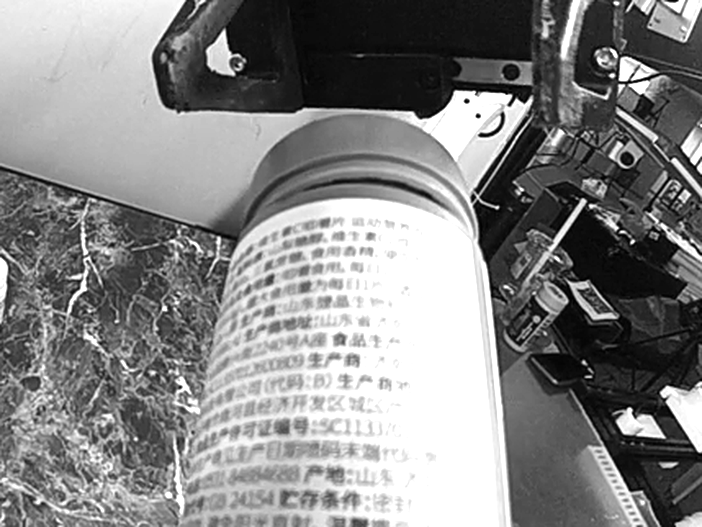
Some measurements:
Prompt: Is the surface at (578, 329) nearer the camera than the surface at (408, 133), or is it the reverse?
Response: the surface at (408, 133)

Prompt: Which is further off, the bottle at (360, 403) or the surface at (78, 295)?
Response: the surface at (78, 295)

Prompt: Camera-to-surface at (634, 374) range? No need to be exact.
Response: 302 centimeters

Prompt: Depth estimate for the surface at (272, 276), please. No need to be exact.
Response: 9 centimeters

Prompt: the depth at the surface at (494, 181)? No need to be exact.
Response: 81 centimeters

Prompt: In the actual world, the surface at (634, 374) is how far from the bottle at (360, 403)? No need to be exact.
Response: 345 centimeters

